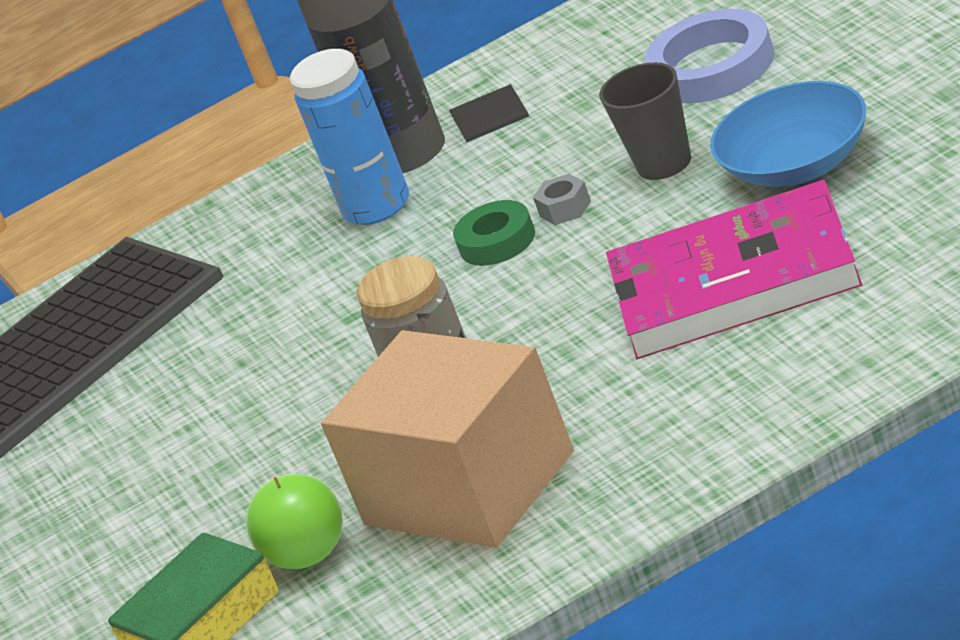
**distance from camera to the tile @ (489, 113)?**
2.95 m.

**What depth does the camera see point (347, 115) at?**
2.80 m.

**What's the z-distance of point (88, 330) from the camera?**
2.84 m.

**Along the viewing direction, how far away is the nut @ (562, 199)?**
2.77 m.

